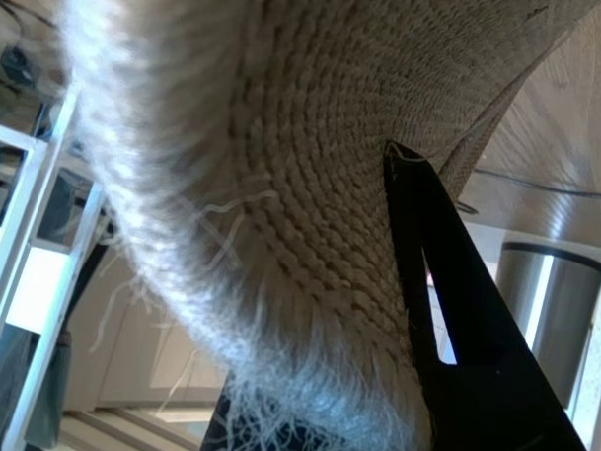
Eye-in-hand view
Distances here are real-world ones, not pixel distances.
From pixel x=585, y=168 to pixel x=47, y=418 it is 5 ft.
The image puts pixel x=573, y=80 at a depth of 2 ft.
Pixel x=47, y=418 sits 6 ft from the camera.
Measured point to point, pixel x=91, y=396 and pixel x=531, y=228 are 5 ft apart.
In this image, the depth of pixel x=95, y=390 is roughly 7 ft.
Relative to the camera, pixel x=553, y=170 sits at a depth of 3 ft.
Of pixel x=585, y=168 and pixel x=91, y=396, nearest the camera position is pixel x=585, y=168.
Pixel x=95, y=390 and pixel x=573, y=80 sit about 6 ft from each other.
